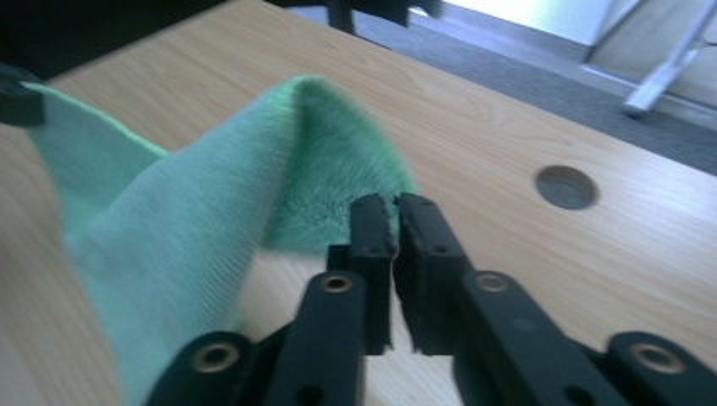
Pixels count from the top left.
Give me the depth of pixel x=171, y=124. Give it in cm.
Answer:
The estimated depth of pixel x=171, y=124 from the camera is 38.2 cm.
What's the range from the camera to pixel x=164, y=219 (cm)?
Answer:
Along the camera's viewing axis, pixel x=164, y=219 is 15.6 cm out.
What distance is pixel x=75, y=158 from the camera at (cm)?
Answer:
Pixel x=75, y=158 is at a depth of 20.0 cm.
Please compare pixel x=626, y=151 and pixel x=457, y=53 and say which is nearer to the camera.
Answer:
In the comparison between pixel x=626, y=151 and pixel x=457, y=53, the closer to the camera is pixel x=626, y=151.
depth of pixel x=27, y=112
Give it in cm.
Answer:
Pixel x=27, y=112 appears at a camera distance of 19.3 cm.
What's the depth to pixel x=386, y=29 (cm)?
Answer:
Pixel x=386, y=29 lies at roughly 202.8 cm from the camera.
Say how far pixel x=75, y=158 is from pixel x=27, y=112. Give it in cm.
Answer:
Going straight from pixel x=75, y=158 to pixel x=27, y=112 covers 3.1 cm.
